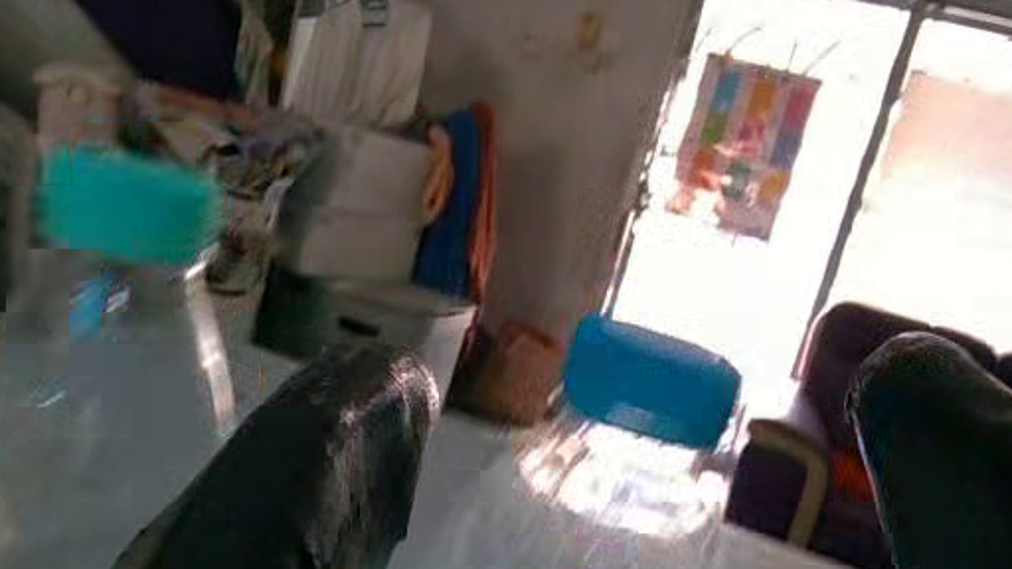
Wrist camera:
How much is the width of the blue cap located at 643,382?
(a) 2.9 cm
(b) 1.8 cm
(b) 1.8 cm

depth of the blue cap located at 643,382
(a) 13.8 cm
(b) 21.3 cm
(a) 13.8 cm

Please estimate the real-world length of the blue cap located at 643,382, taking its longest visible dimension.
(a) 0.7 cm
(b) 1.1 cm
(c) 3.0 cm
(d) 1.8 cm
(c) 3.0 cm

